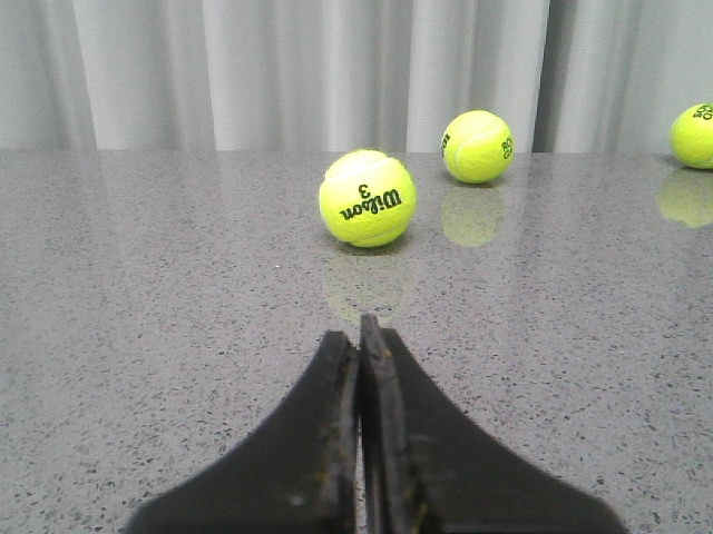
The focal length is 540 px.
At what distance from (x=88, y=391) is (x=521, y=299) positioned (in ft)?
0.760

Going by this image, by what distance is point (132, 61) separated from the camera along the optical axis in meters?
0.652

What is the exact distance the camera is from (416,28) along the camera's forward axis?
0.613 metres

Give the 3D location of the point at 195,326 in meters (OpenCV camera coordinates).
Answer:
(-0.088, 0.046, 0.298)

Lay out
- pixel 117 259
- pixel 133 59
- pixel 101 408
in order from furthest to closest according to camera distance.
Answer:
1. pixel 133 59
2. pixel 117 259
3. pixel 101 408

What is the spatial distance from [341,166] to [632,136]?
45.4cm

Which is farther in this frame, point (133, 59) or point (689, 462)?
point (133, 59)

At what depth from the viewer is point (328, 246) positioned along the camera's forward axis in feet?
1.303

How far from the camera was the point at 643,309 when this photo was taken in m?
0.308

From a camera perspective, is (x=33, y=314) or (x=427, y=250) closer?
(x=33, y=314)

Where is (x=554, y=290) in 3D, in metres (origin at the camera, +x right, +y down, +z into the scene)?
(0.118, 0.029, 0.330)

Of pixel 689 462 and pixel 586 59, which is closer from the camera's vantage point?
pixel 689 462

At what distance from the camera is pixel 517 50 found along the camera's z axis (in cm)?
62.1

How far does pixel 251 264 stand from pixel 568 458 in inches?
9.16

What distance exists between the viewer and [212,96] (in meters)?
0.650

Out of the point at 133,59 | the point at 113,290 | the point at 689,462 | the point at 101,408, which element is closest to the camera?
the point at 689,462

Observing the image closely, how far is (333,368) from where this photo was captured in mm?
100

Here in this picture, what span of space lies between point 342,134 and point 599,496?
0.528 metres

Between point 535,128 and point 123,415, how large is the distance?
22.70 inches

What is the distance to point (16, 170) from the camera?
0.606 metres

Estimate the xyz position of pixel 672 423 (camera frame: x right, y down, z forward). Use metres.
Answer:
(0.128, 0.074, 0.224)

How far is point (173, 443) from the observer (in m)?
0.217

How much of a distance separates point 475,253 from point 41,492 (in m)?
0.283
